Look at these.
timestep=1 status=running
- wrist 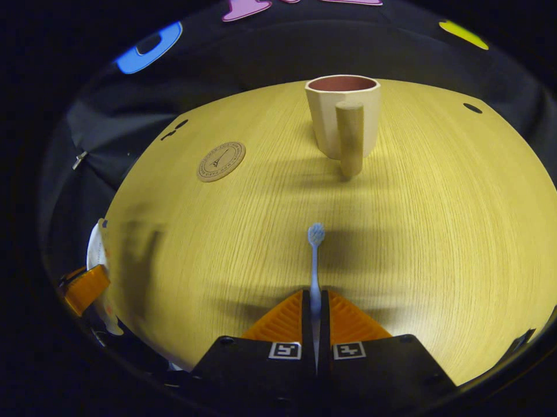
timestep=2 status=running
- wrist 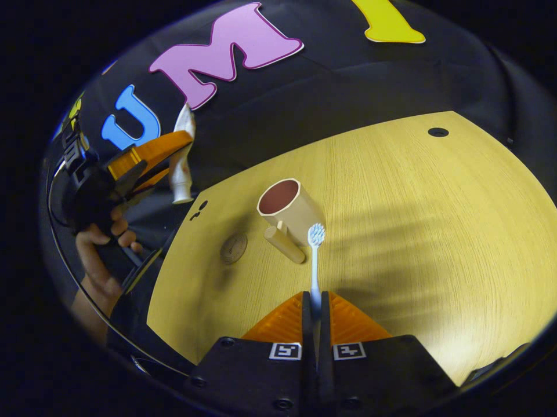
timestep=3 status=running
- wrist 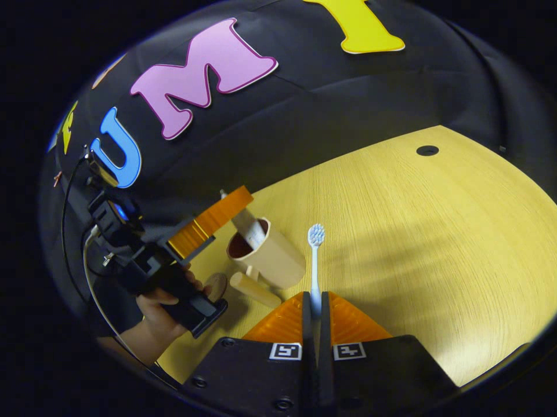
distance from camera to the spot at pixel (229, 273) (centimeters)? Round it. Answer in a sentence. Along the camera's viewing axis, the spot at pixel (229, 273) is 36 centimeters out.
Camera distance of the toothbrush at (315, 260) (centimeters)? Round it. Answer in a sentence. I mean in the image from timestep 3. Relative to the camera, the toothbrush at (315, 260) sits at a depth of 16 centimeters.
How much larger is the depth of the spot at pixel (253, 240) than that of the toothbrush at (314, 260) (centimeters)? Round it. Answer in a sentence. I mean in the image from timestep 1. The depth of the spot at pixel (253, 240) exceeds that of the toothbrush at (314, 260) by 3 centimeters.
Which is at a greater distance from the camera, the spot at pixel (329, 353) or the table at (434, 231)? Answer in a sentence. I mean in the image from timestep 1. Ranking the spot at pixel (329, 353) and the table at (434, 231) by depth, the farther comes out as the table at (434, 231).
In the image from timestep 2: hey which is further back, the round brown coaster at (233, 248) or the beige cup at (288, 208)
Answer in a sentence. Between the round brown coaster at (233, 248) and the beige cup at (288, 208), the more distant from the lens is the round brown coaster.
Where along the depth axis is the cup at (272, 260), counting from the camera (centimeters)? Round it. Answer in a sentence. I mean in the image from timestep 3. The cup at (272, 260) has a depth from the camera of 22 centimeters.
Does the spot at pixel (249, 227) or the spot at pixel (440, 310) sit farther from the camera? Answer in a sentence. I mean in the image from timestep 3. Between the spot at pixel (249, 227) and the spot at pixel (440, 310), the more distant from the lens is the spot at pixel (249, 227).
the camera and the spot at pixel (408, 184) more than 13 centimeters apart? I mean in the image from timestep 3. yes
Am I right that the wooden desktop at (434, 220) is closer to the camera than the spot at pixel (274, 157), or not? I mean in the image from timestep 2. yes
